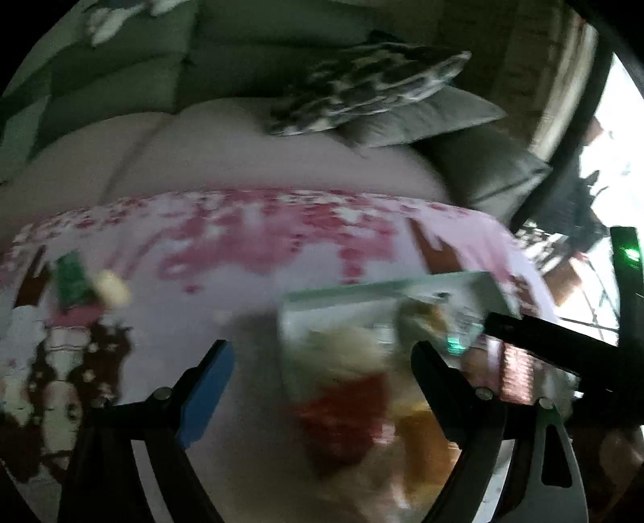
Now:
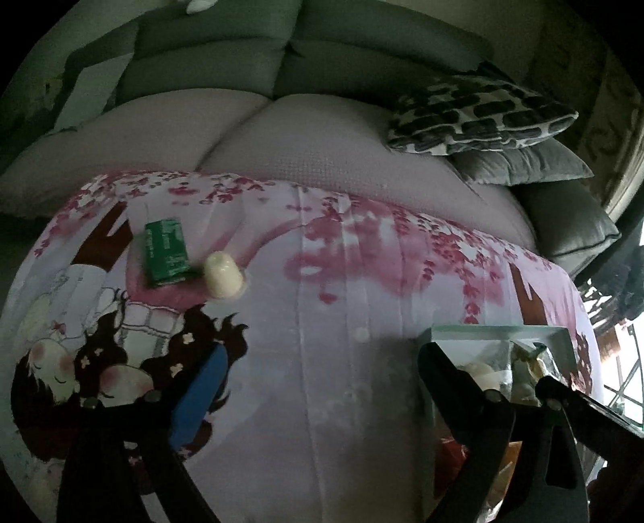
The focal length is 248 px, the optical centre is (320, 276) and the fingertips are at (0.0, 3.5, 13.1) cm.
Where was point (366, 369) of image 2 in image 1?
[231, 348]
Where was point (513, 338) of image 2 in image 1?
[408, 292]
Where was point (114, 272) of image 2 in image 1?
[41, 306]
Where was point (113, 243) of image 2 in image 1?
[38, 283]
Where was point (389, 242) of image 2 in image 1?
[254, 225]
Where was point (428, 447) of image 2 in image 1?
[295, 419]
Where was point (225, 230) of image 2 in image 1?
[114, 250]
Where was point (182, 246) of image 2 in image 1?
[82, 271]
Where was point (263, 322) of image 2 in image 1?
[142, 321]
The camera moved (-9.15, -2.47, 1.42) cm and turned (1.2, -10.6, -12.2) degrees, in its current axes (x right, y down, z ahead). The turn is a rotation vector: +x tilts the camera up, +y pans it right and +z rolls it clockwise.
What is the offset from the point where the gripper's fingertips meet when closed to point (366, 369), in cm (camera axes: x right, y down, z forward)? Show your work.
Match in image 1: (231, 348)
Lens distortion: too large to triangulate
Depth ≈ 19.7 cm
Right of the camera ≈ 3.9 cm
Down from the camera ≈ 7.8 cm
Offset = (right, down, depth) - fingertips = (3.9, 7.8, 19.7) - (0.0, 3.5, 13.1) = (3.9, 4.3, 6.6) cm
Is that point where the fingertips would close? no
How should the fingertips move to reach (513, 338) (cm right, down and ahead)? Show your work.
Match in image 1: (408, 292)
Lens distortion: too large to triangulate
Depth ≈ 22.4 cm
Right of the camera ≈ 23.1 cm
Down from the camera ≈ 7.3 cm
Offset = (right, down, depth) - fingertips = (23.1, 7.3, 22.4) - (0.0, 3.5, 13.1) = (23.1, 3.8, 9.3) cm
Is that point where the fingertips would close? no
